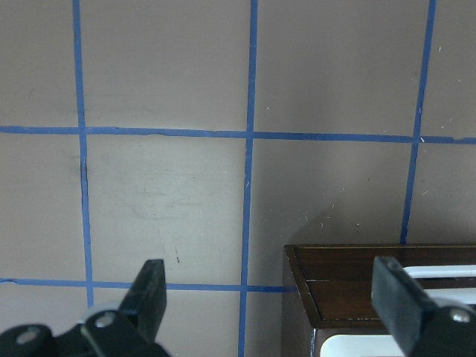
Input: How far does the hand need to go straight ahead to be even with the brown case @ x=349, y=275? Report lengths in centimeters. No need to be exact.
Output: 24
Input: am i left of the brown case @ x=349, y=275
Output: Yes.
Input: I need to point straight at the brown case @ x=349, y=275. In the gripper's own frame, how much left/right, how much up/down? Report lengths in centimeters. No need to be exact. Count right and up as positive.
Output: (11, -13)
